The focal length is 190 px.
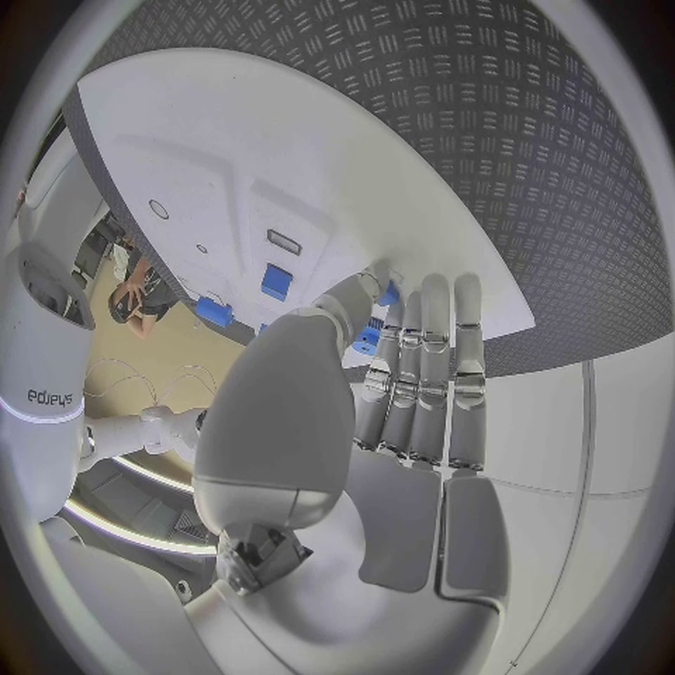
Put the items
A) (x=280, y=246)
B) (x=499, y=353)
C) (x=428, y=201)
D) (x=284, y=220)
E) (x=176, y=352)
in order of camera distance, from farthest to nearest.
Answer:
(x=176, y=352) > (x=499, y=353) > (x=280, y=246) > (x=284, y=220) > (x=428, y=201)

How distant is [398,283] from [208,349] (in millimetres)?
1577

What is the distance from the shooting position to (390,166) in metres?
0.071

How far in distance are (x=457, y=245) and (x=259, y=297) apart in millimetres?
208

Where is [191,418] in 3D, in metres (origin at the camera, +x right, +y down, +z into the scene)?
(-0.322, 0.139, 0.328)

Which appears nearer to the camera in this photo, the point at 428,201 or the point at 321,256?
the point at 428,201

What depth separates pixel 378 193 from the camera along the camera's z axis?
0.083m

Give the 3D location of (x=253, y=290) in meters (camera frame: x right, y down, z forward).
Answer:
(-0.101, -0.045, 0.207)

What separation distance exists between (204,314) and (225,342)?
3.961 feet

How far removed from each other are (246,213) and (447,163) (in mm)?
118

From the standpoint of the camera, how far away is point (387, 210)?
0.089 meters

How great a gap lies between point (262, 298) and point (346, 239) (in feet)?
0.474

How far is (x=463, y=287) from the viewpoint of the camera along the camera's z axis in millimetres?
102

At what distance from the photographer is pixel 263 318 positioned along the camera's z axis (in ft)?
0.828

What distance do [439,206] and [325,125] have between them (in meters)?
0.060

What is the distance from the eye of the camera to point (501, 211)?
66 millimetres

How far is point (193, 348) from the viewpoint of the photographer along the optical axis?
1.260 metres

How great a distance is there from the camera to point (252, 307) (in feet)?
0.836

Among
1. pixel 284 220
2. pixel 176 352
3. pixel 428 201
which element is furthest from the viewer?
pixel 176 352

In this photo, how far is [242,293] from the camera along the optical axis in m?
0.225

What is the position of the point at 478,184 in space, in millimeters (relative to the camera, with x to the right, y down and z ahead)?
(62, -55, 62)

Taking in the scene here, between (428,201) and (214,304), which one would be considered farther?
(214,304)

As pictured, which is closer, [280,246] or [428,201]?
[428,201]
